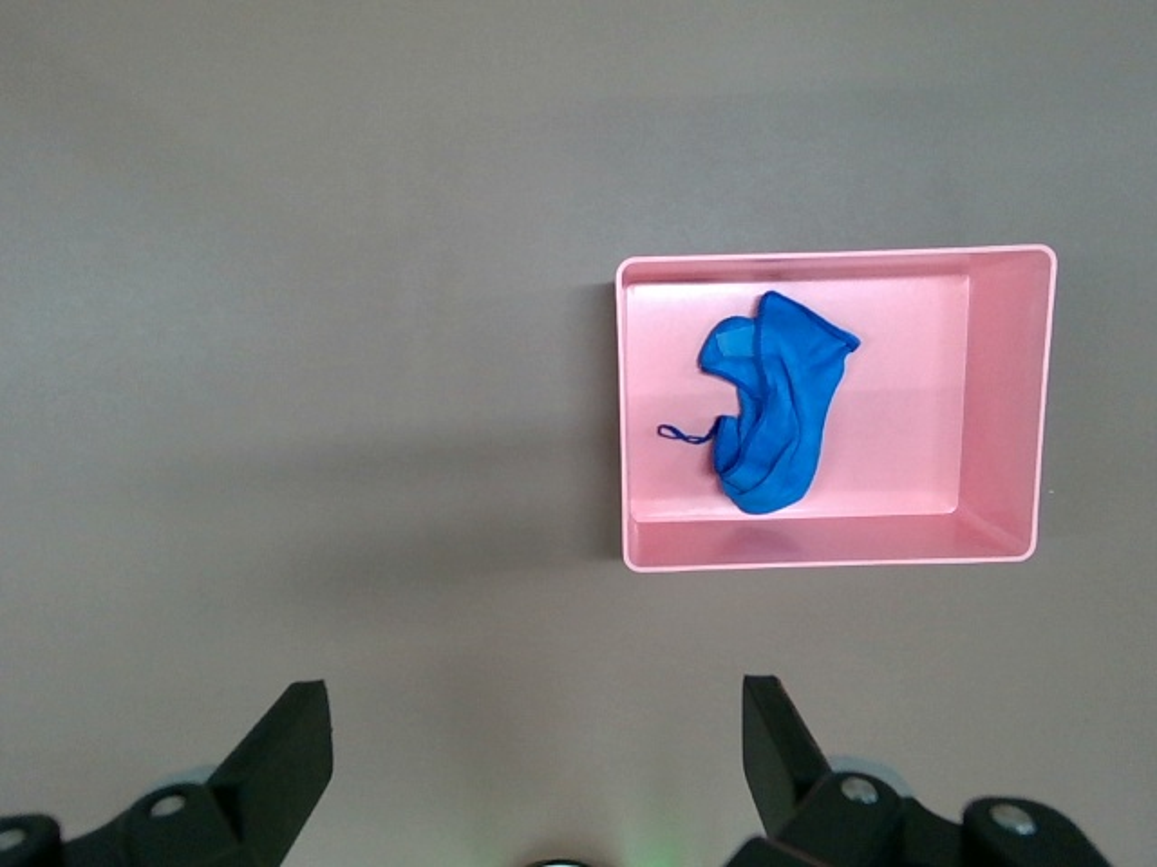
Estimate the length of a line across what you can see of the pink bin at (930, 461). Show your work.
Actual span ~ 33.5 cm
Edges: (620, 414), (1043, 403)
Span in the image = sqrt((1043 - 620)**2 + (414 - 403)**2) = 423 px
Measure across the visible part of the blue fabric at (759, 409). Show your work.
Actual span ~ 16.4 cm
Edges: (721, 480), (811, 313)
Span in the image = sqrt((811 - 721)**2 + (480 - 313)**2) = 190 px
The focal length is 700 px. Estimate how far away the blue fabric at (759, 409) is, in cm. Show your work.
Depth = focal length * actual span / span in the image = 700 * 16.4 / 190 = 60.4 cm
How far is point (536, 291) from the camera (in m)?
0.62
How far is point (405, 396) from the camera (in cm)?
63.5
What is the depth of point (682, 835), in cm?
70.1
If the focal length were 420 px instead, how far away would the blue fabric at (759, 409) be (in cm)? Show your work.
Depth = focal length * actual span / span in the image = 420 * 16.4 / 190 = 36.3 cm
